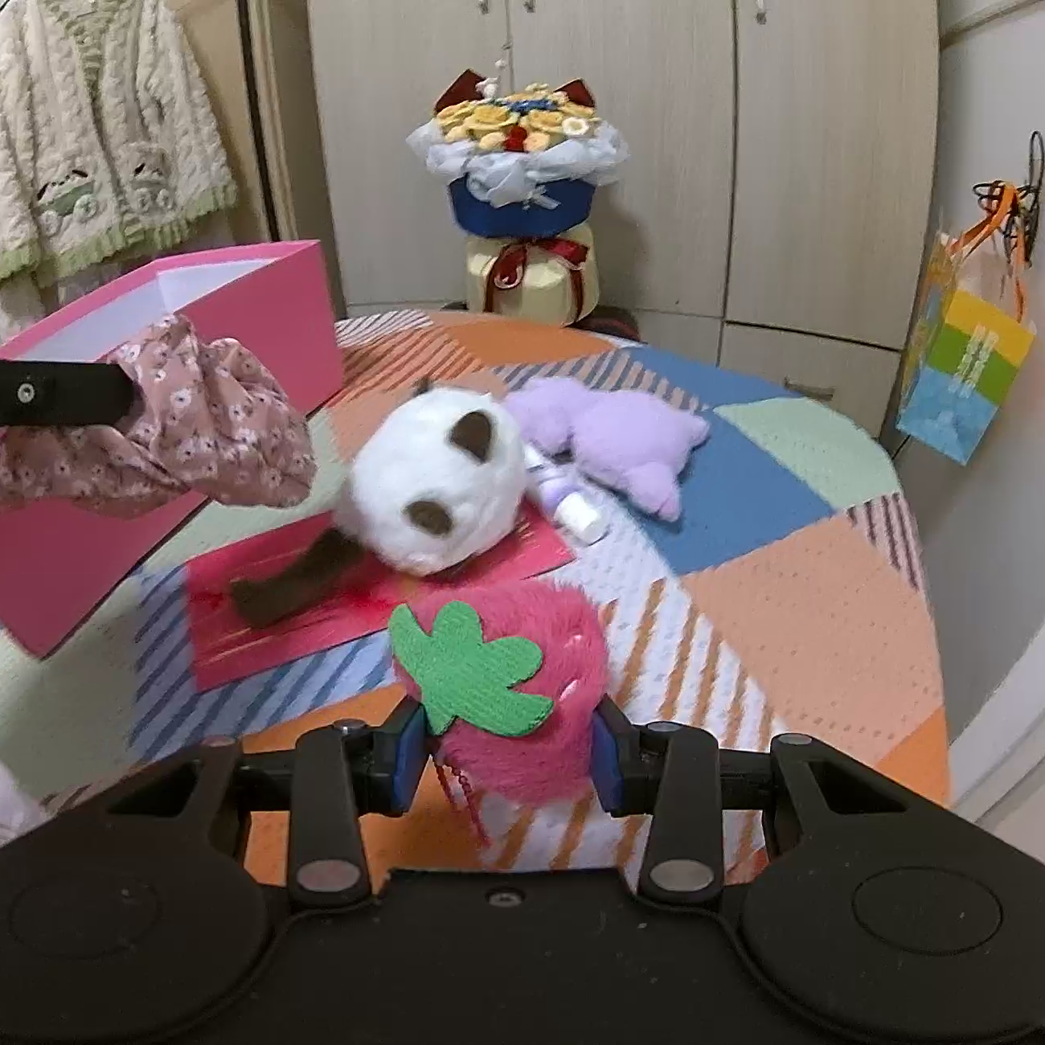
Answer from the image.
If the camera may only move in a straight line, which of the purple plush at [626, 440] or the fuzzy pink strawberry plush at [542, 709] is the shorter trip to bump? The fuzzy pink strawberry plush
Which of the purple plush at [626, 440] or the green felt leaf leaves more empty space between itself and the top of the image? The green felt leaf
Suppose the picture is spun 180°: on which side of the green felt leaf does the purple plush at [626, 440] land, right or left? Left
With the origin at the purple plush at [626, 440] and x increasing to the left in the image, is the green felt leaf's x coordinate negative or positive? Positive
